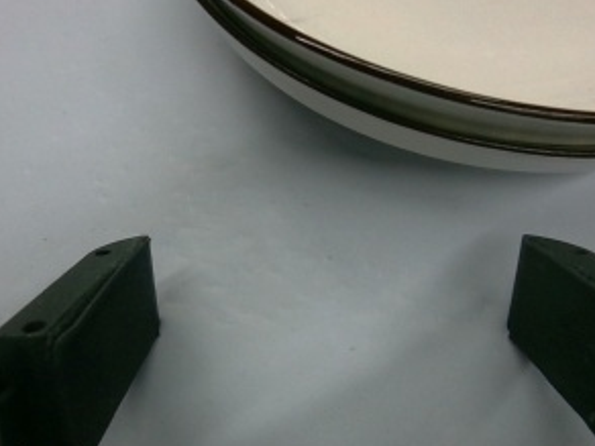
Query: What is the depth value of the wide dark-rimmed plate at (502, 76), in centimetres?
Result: About 12.1 centimetres from the camera.
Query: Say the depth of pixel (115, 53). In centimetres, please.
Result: I'd estimate 13.6 centimetres.
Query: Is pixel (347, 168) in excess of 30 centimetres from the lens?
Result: no
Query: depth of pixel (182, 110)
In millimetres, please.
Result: That's 127 millimetres.
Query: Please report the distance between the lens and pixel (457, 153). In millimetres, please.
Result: Roughly 88 millimetres.
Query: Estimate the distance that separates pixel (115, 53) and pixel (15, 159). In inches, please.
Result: I get 1.7 inches.
